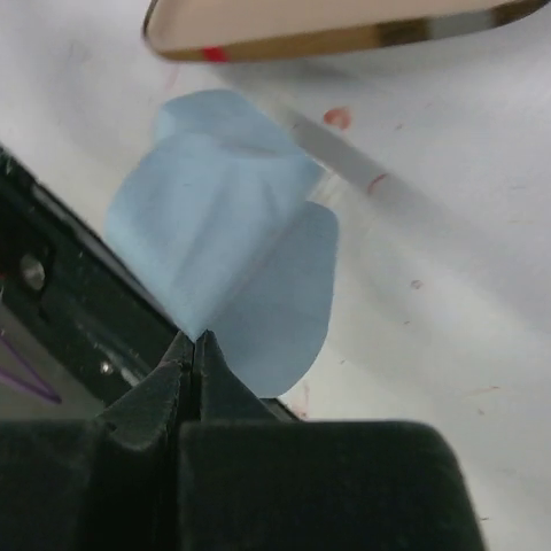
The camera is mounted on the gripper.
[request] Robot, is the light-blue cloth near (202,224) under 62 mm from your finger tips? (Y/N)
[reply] Y
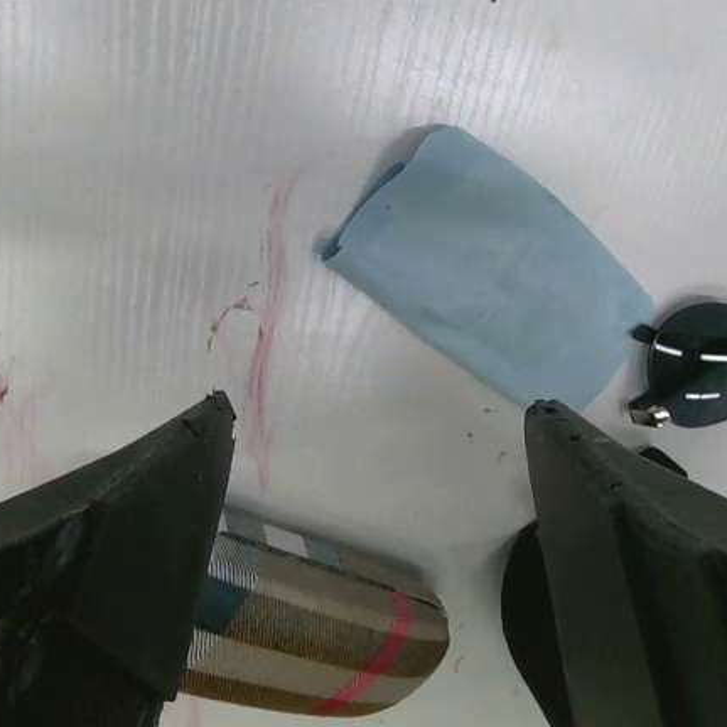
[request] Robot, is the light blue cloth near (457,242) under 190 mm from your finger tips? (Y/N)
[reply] Y
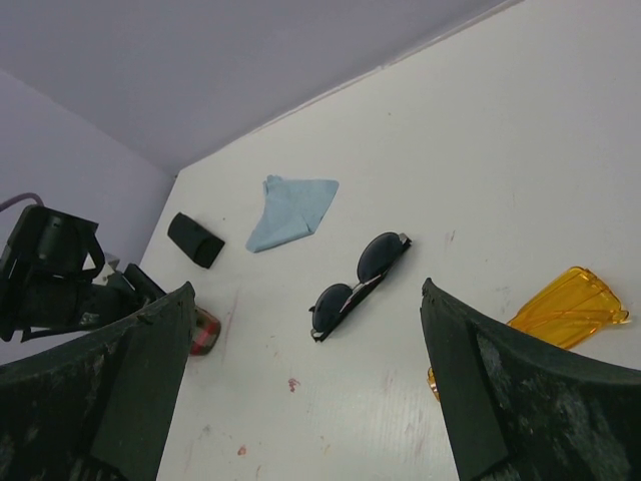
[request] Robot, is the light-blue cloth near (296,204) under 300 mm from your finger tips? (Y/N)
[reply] N
